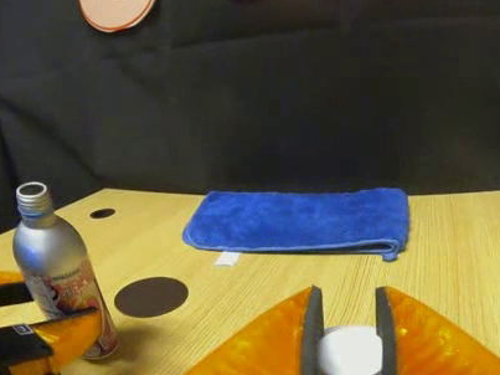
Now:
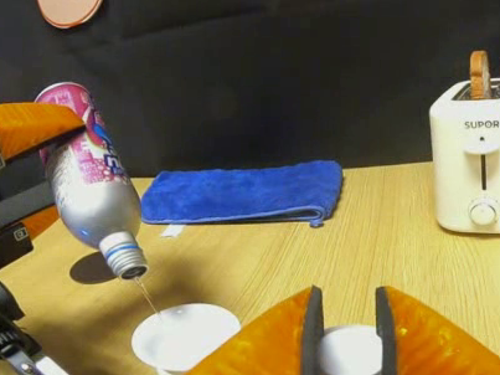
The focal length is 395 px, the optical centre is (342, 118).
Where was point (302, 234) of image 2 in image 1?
[375, 267]
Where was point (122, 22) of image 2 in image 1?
[174, 29]
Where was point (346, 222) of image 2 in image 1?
[421, 256]
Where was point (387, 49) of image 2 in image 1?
[467, 73]
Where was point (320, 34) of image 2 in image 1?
[397, 53]
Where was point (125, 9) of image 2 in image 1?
[179, 15]
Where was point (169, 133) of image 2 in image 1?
[219, 151]
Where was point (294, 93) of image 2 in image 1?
[364, 115]
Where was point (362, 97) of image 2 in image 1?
[437, 122]
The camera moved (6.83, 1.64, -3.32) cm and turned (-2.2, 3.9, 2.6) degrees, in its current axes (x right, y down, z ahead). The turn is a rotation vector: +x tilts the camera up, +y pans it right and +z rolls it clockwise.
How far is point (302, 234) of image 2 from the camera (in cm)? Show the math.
Same point in image 1: (375, 267)
Lens distortion: too large to triangulate
Estimated depth ≈ 47.0 cm
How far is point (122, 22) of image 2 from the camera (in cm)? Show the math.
Same point in image 1: (174, 29)
Lens distortion: too large to triangulate
Estimated depth ≈ 63.7 cm
